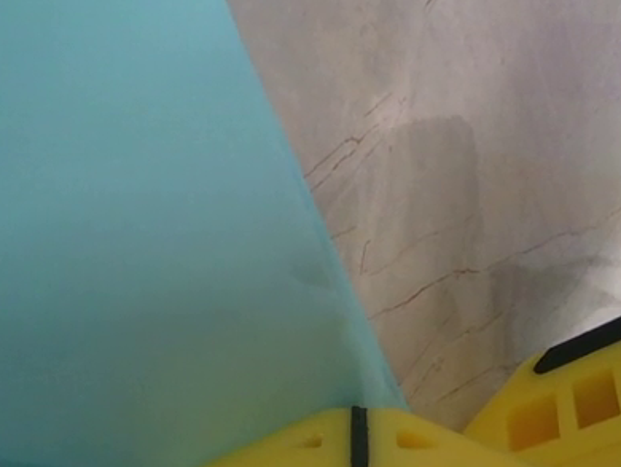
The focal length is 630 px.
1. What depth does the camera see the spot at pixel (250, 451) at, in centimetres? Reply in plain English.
I'd estimate 7.8 centimetres.
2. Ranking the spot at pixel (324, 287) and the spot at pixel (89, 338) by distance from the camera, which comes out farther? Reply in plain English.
The spot at pixel (324, 287), by depth.
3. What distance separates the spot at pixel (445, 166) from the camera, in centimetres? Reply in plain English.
The depth is 9.9 centimetres.
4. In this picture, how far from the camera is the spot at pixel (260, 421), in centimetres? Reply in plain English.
8.4 centimetres.
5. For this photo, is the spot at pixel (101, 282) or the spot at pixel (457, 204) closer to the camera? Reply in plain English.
Going with the spot at pixel (101, 282).
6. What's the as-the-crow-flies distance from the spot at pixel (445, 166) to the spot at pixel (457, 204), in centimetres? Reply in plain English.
Around 0.8 centimetres, point to point.
